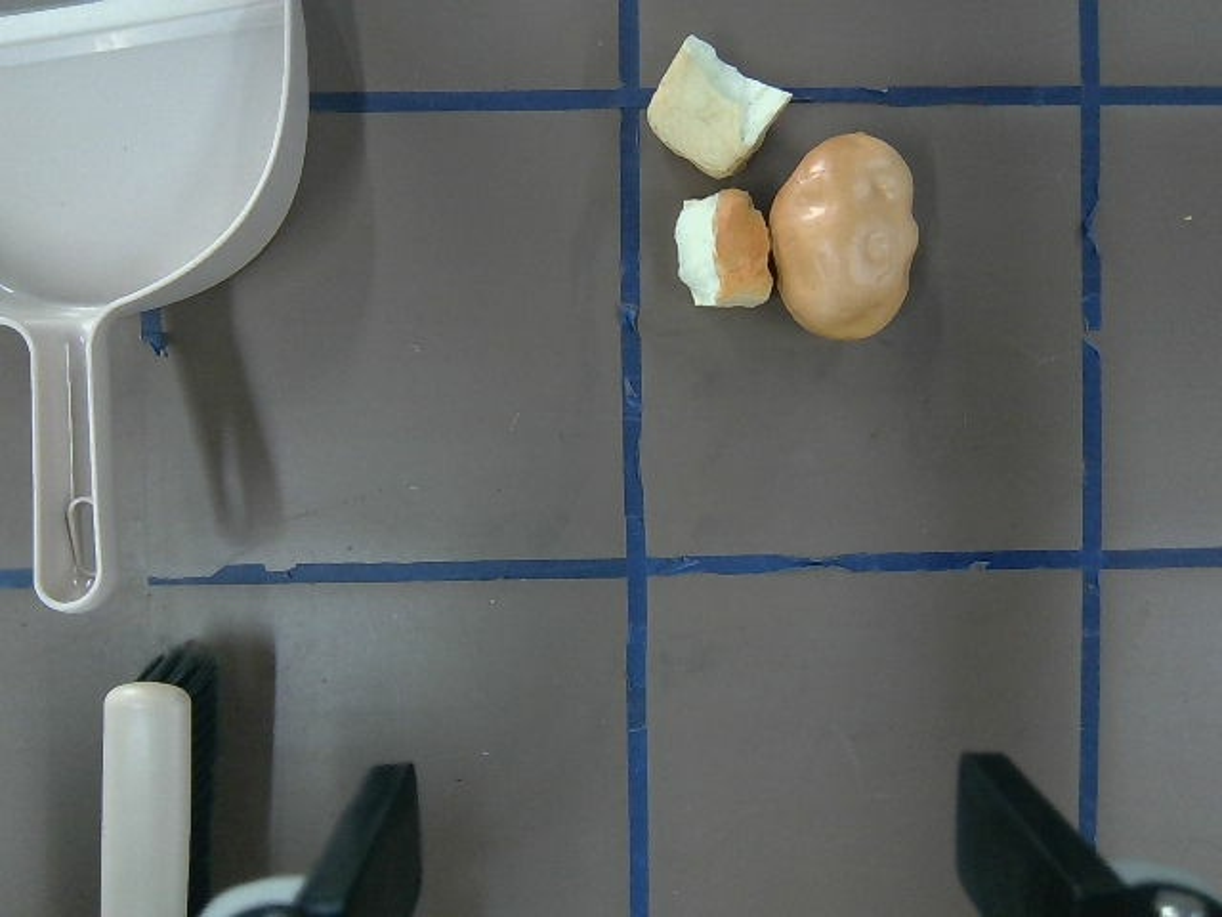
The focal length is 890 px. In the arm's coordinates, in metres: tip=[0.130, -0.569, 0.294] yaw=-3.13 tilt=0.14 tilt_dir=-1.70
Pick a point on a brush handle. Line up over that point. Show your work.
Brush handle: at (146, 734)
Going straight down, the gripper lands at: (630, 585)
Offset right in the picture ≈ -0.223 m
Offset up in the picture ≈ -0.057 m
Picture right, in the arm's axes = (cos(yaw), sin(yaw)) = (cos(-3.13), sin(-3.13)) = (-1.000, -0.012)
Picture up, in the arm's axes = (-sin(yaw), cos(yaw)) = (0.012, -1.000)
Move = offset right * picture right + offset up * picture up = -0.223 * (-1.000, -0.012) + (-0.057) * (0.012, -1.000) = (0.222, 0.060) m
Goal = tip + move = (0.130, -0.569) + (0.222, 0.060) = (0.352, -0.509) m
Length of the move = sqrt(0.222^2 + 0.060^2) = 0.230 m
Lined up already (within 0.02 m)? 0.230 >= 0.02, so no
